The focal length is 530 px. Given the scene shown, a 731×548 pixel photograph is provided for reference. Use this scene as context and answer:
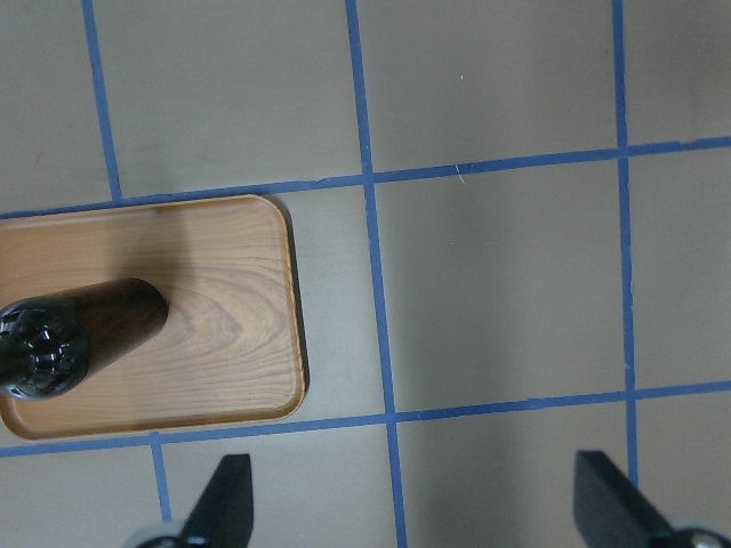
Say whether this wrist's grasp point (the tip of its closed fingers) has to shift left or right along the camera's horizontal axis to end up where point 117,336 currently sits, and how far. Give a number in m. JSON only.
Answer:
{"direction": "left", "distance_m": 0.211}

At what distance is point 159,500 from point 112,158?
13.84 inches

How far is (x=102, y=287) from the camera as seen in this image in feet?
1.48

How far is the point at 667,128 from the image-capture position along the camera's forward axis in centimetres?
49.6

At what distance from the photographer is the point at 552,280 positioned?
0.52 m

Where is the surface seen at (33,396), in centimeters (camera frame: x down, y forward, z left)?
(8.3, 35.1, 22.5)

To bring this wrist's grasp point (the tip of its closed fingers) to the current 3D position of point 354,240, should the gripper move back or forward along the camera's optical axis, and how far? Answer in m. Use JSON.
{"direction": "forward", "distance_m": 0.352}

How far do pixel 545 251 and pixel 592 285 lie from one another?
5.8 cm

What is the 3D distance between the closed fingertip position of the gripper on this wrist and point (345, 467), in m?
0.41

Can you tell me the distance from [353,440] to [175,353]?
7.86 inches

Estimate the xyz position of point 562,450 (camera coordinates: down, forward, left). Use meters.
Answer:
(0.181, 0.537, -0.195)

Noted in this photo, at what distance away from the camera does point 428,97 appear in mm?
495

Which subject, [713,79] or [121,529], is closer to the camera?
[713,79]

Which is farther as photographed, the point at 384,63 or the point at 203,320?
the point at 203,320

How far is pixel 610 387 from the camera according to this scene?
529mm

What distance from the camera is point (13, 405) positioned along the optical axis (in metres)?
0.54

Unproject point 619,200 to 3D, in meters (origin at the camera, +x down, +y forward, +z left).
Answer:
(-0.069, 0.505, -0.238)

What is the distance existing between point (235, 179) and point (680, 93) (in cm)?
42.6

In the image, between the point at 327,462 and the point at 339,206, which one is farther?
the point at 327,462

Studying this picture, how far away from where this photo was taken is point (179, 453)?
1.780ft

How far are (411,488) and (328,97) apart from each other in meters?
0.40

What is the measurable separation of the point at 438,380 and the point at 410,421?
51mm

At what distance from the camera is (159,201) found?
0.51m

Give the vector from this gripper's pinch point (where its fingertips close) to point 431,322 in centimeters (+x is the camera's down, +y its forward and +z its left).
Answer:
(-0.9, 36.2, -4.8)

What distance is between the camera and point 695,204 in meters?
0.51
